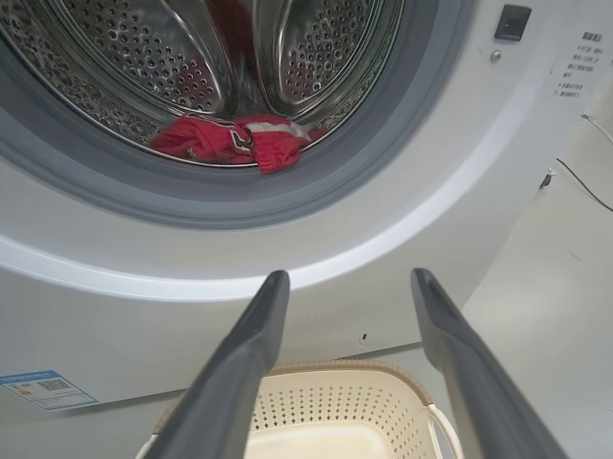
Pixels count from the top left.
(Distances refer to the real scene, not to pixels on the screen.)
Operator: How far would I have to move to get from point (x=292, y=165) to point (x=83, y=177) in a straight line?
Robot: About 15 centimetres
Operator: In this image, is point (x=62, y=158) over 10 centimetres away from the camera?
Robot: Yes
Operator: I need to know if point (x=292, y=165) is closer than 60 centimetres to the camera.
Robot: Yes
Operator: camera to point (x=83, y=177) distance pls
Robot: About 23 centimetres
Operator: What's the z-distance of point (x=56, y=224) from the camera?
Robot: About 25 centimetres
